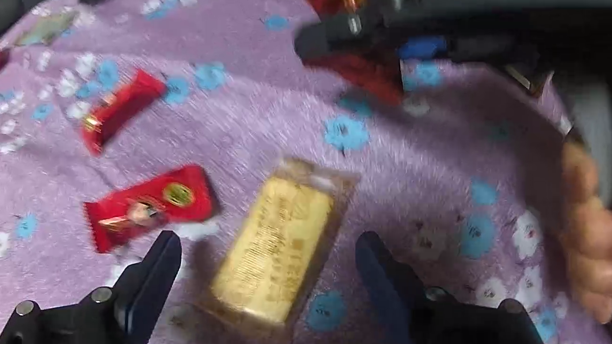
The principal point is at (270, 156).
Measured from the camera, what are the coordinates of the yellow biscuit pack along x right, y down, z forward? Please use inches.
(0.3, 1.1, 5.0)
